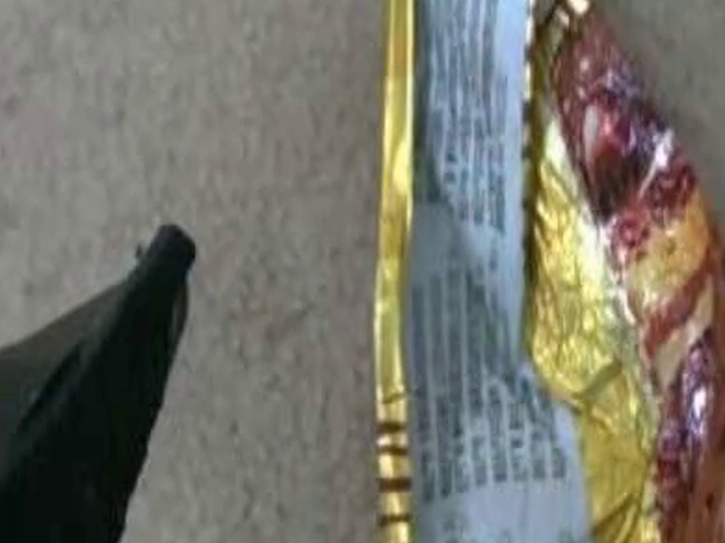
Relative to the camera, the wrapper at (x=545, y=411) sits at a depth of 0.15 meters.
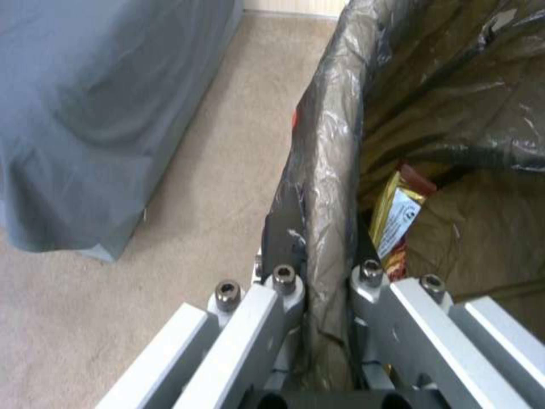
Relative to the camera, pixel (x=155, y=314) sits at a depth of 0.52 meters.
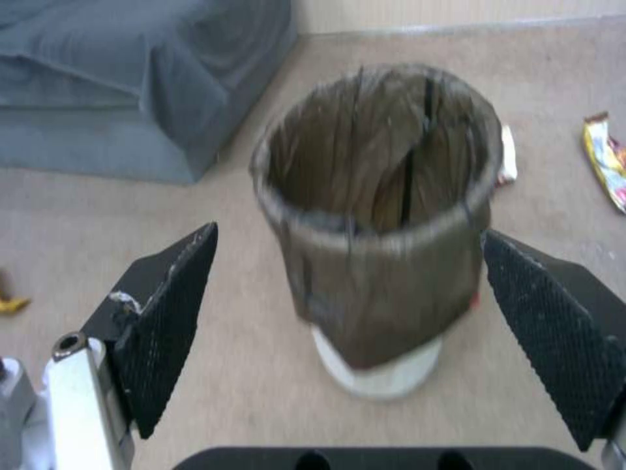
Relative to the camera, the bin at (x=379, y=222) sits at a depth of 0.49 meters.
